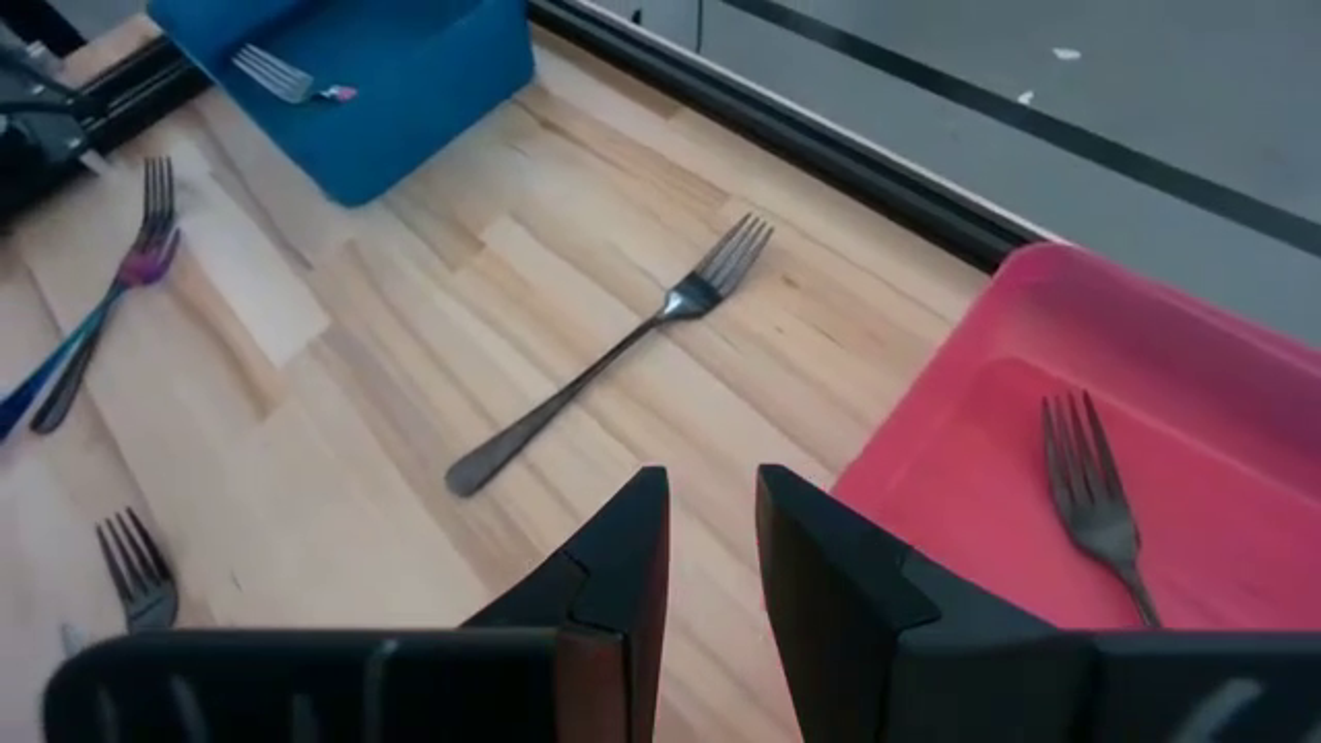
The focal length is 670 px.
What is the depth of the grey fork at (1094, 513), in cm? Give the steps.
Physical span ≈ 2.7 cm
Edges: (1062, 525), (1128, 502)
Span in pixels = √((1128 − 1062)² + (525 − 502)²) = 70 px
Distance from the camera = focal length × physical span ÷ span in pixels = 670 × 2.7 ÷ 70 = 25.8 cm
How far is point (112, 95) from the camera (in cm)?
53.6
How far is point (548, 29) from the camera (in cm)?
49.7
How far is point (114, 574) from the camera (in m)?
0.33
